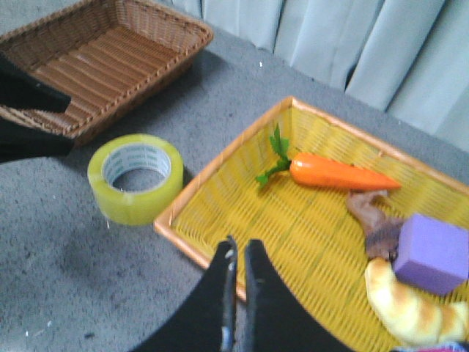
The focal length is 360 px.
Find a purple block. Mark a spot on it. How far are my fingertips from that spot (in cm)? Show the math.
Where the fingertips would meet: pixel (239, 265), depth ≈ 11.7 cm
Purple block: pixel (432, 262), depth ≈ 37.5 cm
Ahead = object depth - fingertip depth = 37.5 - 11.7 = 25.8 cm
Right of the fingertips ≈ 20.2 cm
Down from the fingertips ≈ 6.5 cm
Straight-line distance = sqrt(ahead^2 + right^2 + down^2) = sqrt(25.8^2 + 20.2^2 + 6.5^2) = 33.4 cm
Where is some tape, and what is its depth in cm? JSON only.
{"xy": [127, 153], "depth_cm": 46.9}
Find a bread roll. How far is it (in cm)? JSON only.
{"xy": [419, 322], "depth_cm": 35.2}
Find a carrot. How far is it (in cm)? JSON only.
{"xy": [310, 169], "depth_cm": 46.7}
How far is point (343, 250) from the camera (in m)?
0.437
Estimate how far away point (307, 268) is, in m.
0.417
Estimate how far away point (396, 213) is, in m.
0.477
